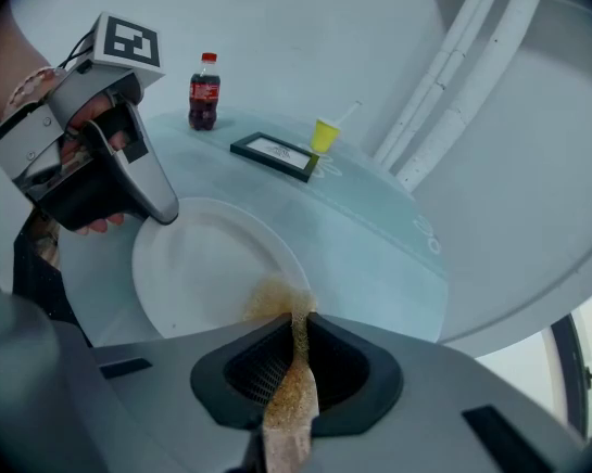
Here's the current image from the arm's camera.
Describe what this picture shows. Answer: A gripper holds a tan object over a white plate on a pale table, with a second hand-held gripper at the left and a bottle of dark drink, a black-framed item and a yellow cup further back.
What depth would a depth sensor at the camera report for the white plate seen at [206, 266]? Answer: 13.2 centimeters
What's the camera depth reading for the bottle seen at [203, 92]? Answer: 23.0 centimeters
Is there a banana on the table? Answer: No, there isn't.
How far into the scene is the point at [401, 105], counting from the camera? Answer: 64.3 centimeters
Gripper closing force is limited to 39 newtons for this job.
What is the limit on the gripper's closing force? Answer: The closing force is limited to 39 newtons.
